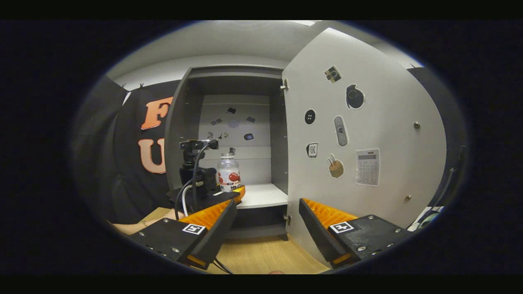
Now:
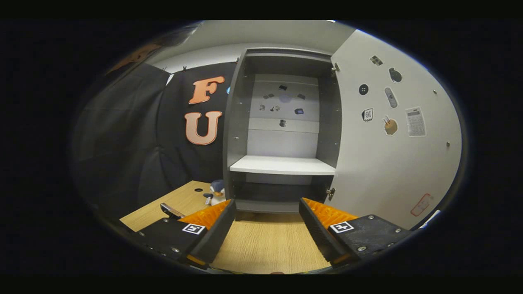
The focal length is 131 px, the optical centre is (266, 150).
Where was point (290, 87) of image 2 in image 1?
[239, 110]
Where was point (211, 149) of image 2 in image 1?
[168, 177]
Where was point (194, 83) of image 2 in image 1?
[147, 105]
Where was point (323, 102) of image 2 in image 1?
[274, 124]
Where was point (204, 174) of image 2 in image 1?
[167, 201]
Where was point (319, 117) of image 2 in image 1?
[270, 141]
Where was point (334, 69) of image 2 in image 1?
[283, 88]
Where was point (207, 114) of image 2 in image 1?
[159, 141]
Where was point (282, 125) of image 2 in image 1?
[231, 153]
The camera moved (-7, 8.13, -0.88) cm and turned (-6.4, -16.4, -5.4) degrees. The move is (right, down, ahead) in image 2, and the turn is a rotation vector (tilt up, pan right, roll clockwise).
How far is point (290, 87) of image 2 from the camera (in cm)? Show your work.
Match in image 1: (239, 110)
Lens distortion: too large to triangulate
Estimated depth ~ 69.2 cm
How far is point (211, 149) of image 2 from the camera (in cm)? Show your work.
Match in image 1: (168, 177)
Lens distortion: too large to triangulate
Estimated depth ~ 95.9 cm
